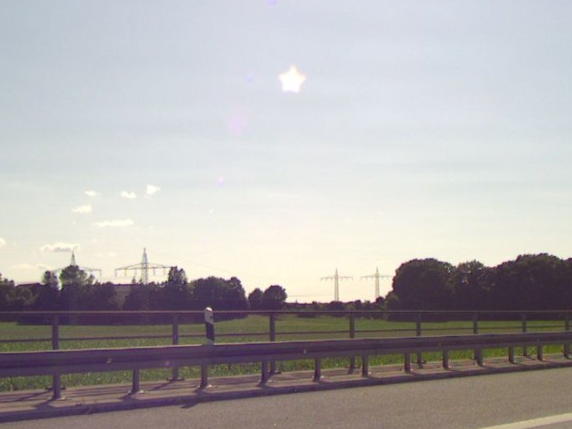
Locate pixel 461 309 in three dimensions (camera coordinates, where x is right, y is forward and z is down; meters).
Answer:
(3.96, 19.46, 2.11)

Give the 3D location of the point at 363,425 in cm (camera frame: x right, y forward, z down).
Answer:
(89, 958, 236)

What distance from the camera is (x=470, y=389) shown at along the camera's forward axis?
13.7 meters

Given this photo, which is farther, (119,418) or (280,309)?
(280,309)

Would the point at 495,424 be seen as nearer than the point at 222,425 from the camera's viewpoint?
No

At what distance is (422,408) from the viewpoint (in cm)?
1113

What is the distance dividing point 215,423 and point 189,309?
4.21 metres

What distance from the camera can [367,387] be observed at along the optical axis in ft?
44.3

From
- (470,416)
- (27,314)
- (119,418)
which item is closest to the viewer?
(119,418)

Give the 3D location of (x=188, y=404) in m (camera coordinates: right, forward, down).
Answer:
(-1.32, 10.83, 2.45)

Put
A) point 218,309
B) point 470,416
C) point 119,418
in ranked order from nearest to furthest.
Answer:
point 119,418, point 470,416, point 218,309

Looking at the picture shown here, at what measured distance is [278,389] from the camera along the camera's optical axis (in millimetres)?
12436

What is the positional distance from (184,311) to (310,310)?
3.16 m

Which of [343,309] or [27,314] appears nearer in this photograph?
[27,314]

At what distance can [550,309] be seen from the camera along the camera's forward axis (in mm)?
22530

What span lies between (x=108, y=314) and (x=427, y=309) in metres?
8.58

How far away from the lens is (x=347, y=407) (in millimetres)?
10970

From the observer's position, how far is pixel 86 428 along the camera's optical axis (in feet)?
28.7

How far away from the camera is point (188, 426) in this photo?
901 centimetres

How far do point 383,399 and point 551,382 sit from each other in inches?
180

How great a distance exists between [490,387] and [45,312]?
24.3 feet

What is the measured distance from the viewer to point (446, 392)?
43.4 feet

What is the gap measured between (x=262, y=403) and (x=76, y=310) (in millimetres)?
3114
